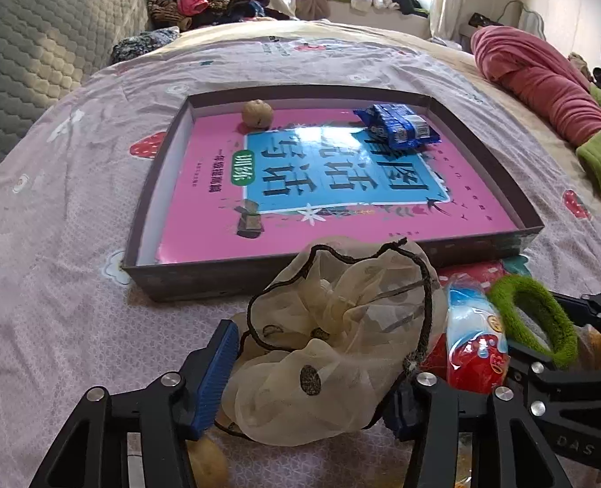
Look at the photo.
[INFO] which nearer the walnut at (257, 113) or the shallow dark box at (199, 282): The shallow dark box.
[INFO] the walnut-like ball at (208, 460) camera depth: 0.078 m.
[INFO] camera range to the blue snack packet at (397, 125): 0.234 m.
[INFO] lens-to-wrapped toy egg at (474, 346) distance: 0.083 m.
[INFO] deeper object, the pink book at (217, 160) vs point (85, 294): The pink book at (217, 160).
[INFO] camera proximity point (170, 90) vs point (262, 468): Point (262, 468).
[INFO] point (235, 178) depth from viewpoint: 0.212 m.
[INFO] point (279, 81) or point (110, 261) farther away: Point (279, 81).
